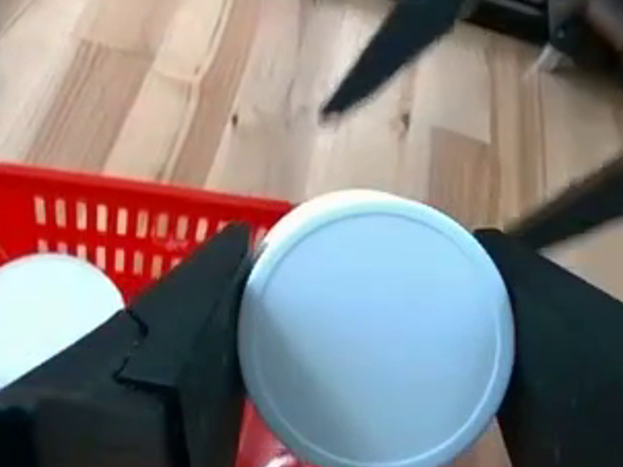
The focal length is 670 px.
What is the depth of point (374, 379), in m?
0.083
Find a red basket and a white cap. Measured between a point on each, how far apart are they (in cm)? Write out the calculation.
Red basket: pixel (128, 224), depth: about 23.5 cm
White cap: pixel (376, 329), depth: about 8.4 cm
Difference across the image: about 7.2 cm
Depth difference = 23.5 - 8.4 = 15.1 cm
Total distance = sqrt(difference across the image^2 + depth difference^2) = sqrt(7.2^2 + 15.1^2) = 16.7 cm
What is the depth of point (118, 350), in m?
0.065
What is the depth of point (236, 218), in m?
0.234
